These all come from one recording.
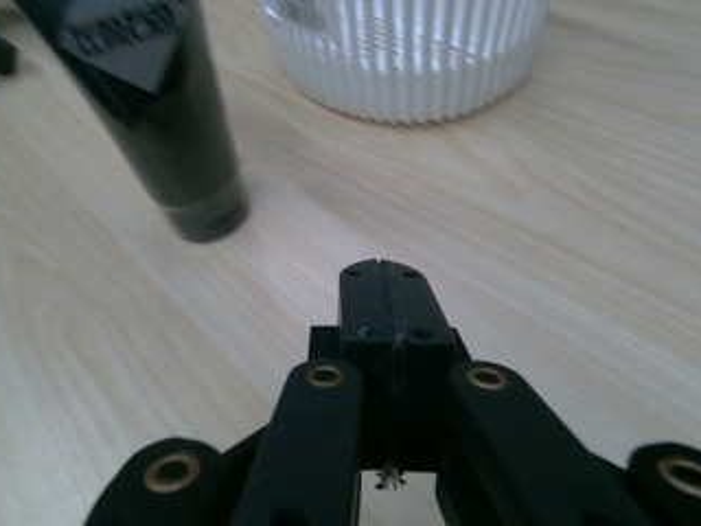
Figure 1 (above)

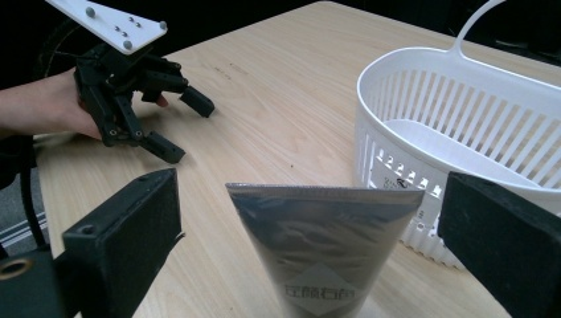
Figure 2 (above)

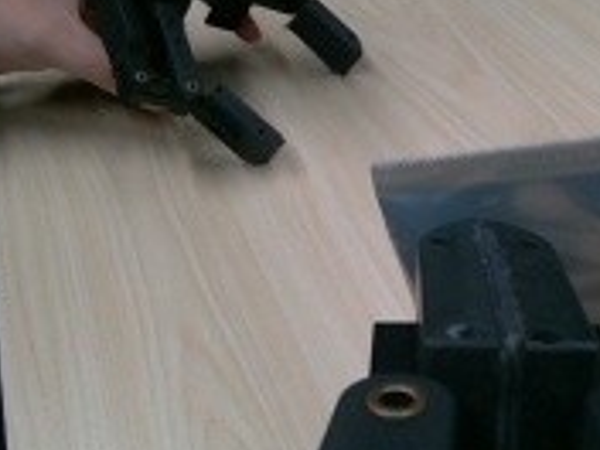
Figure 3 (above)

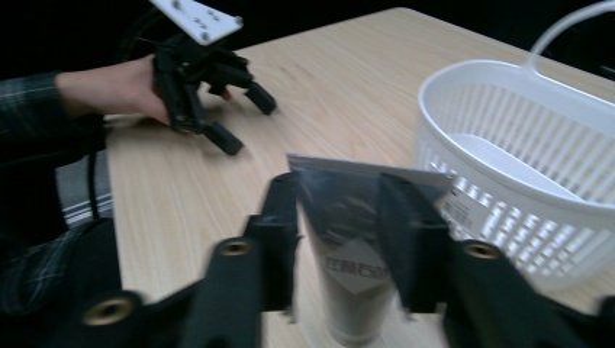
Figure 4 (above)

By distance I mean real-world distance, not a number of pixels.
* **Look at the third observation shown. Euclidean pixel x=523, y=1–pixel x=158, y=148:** 0.229 m.
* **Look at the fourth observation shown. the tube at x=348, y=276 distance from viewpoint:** 0.146 m.
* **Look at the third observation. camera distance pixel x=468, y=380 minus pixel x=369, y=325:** -0.204 m.
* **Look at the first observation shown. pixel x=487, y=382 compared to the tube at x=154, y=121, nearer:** Pixel x=487, y=382.
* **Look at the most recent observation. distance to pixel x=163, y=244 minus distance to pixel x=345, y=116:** -0.116 m.
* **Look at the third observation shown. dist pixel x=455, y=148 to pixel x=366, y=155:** 0.042 m.
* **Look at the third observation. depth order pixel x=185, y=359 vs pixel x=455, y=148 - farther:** Pixel x=455, y=148.
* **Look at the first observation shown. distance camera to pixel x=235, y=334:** 0.176 m.
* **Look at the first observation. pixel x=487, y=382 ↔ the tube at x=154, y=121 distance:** 0.134 m.
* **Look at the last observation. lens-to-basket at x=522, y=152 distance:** 0.264 m.
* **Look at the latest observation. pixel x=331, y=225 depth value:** 0.121 m.
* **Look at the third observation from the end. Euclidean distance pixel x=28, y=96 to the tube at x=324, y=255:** 0.330 m.
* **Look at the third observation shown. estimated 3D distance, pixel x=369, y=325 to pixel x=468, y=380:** 0.206 m.
